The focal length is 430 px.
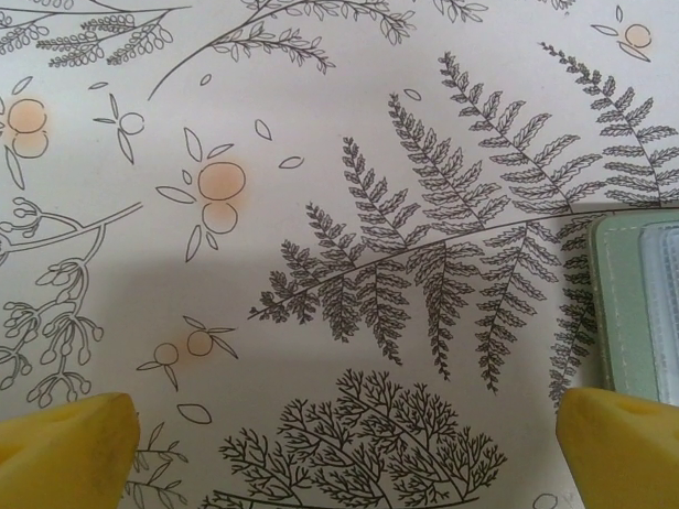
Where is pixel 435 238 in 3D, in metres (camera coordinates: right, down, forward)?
(0.026, -0.004, 0.115)

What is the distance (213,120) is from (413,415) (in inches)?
3.76

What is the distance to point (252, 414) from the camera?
109 millimetres

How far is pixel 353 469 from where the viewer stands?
0.108 meters

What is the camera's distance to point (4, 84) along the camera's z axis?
0.392 feet

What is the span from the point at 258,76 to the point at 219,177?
31 mm

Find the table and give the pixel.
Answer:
(315,120)

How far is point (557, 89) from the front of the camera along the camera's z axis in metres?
0.120

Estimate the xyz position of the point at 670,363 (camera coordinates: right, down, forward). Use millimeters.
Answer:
(81, 27, 104)

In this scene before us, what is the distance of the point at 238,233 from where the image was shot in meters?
0.115

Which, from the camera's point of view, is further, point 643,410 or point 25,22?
point 25,22

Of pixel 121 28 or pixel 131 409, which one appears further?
pixel 121 28

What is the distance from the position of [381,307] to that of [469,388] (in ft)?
0.100

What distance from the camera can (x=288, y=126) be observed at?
118mm

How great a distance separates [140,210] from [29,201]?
0.101 feet

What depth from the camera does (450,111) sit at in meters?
0.119

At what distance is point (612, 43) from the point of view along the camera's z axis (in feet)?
0.399
